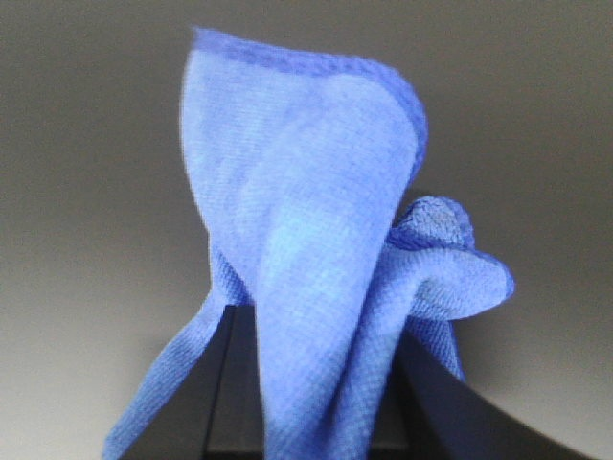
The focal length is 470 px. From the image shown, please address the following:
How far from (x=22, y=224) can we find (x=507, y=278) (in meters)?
0.16

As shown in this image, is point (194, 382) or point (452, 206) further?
point (452, 206)

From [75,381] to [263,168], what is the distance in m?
0.10

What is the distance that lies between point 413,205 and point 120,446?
0.12m

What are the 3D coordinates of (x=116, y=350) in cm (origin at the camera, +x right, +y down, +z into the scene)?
(-6.2, 4.4, 15.6)

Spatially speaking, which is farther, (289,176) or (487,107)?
(487,107)

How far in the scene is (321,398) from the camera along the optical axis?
0.262 feet

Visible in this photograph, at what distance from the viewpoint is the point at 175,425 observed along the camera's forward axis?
0.234 ft

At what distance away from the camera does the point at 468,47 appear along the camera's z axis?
7.28 inches

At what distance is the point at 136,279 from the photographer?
16.2 cm

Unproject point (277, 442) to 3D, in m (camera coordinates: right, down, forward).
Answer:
(-0.004, 0.035, 0.073)

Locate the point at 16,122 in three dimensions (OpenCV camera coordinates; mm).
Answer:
(-106, -34, 175)

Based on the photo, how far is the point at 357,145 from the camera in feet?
0.33

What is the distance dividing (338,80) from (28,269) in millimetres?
125

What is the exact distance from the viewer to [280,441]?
74 millimetres

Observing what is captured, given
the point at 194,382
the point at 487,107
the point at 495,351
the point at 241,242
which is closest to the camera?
the point at 194,382

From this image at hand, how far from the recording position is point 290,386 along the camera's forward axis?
0.259 ft

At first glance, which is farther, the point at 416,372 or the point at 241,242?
the point at 241,242

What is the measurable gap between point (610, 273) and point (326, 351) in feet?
0.43

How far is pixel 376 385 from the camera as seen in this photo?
0.272ft

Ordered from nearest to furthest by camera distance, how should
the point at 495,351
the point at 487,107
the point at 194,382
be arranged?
the point at 194,382 < the point at 495,351 < the point at 487,107

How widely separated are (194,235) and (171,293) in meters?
0.02

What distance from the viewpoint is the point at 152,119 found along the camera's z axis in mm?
176
